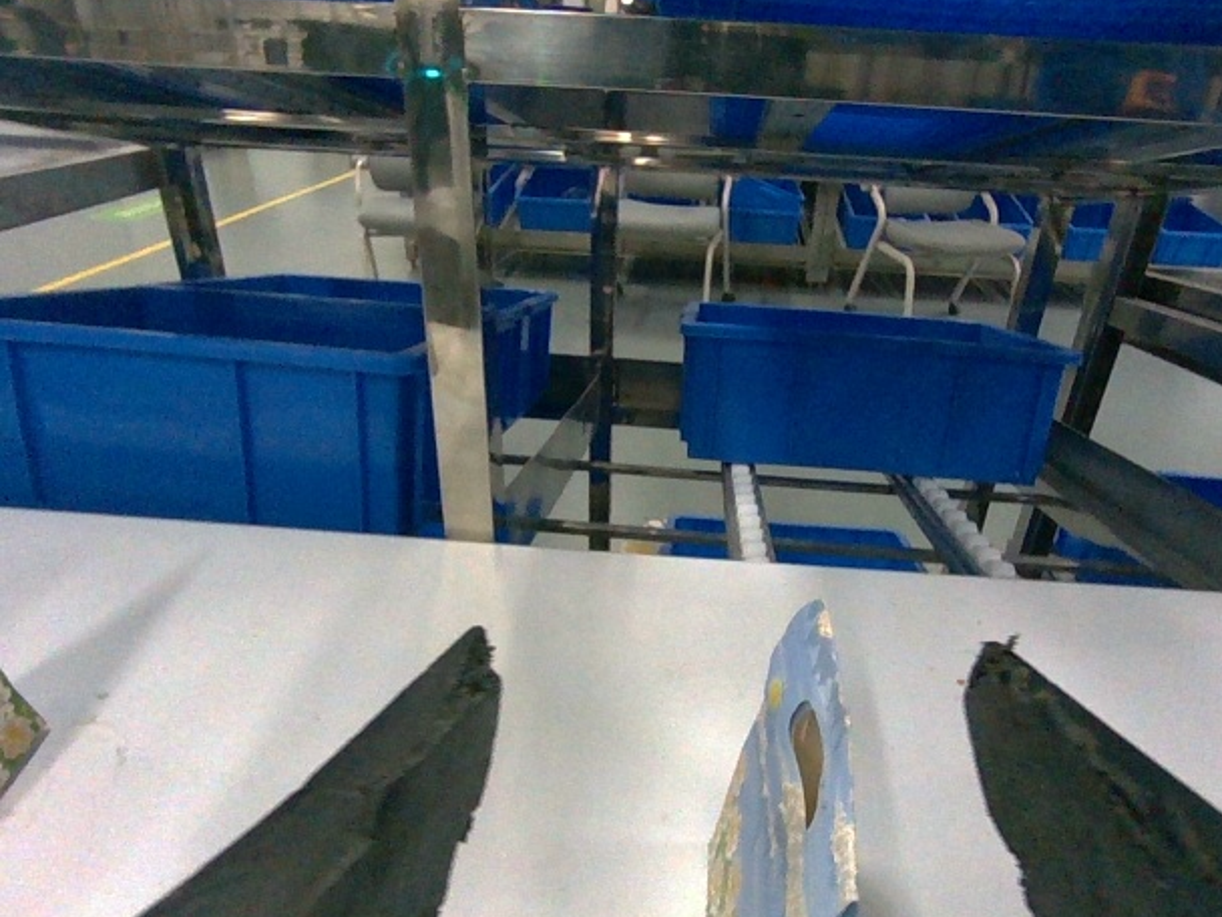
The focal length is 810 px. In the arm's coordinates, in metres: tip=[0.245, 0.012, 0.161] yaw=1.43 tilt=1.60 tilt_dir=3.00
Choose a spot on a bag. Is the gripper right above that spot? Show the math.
Bag: at (788, 801)
Going straight down, the gripper lands: below the picture
Gap right in the picture: about 0.036 m
Gap up in the picture: about 0.105 m
Picture right, in the arm's axes = (cos(yaw), sin(yaw)) = (cos(1.43), sin(1.43)) = (0.140, 0.990)
Picture up, in the arm's axes = (-sin(yaw), cos(yaw)) = (-0.990, 0.140)
Move = gap right * picture right + gap up * picture up = 0.036 * (0.140, 0.990) + 0.105 * (-0.990, 0.140) = (-0.099, 0.050) m
Goal = tip + move = (0.245, 0.012) + (-0.099, 0.050) = (0.146, 0.062) m
Distance to move = sqrt((-0.099)^2 + 0.050^2) = 0.111 m
Lined up (within 0.02 m)? 0.111 >= 0.02, so no
